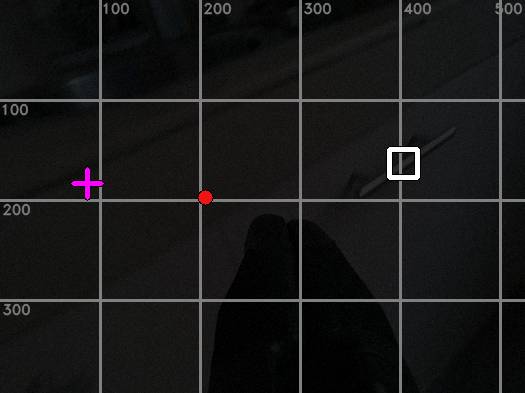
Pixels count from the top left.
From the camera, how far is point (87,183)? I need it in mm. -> 178 mm
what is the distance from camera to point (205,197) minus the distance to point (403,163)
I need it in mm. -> -95 mm
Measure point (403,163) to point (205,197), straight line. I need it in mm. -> 201 mm
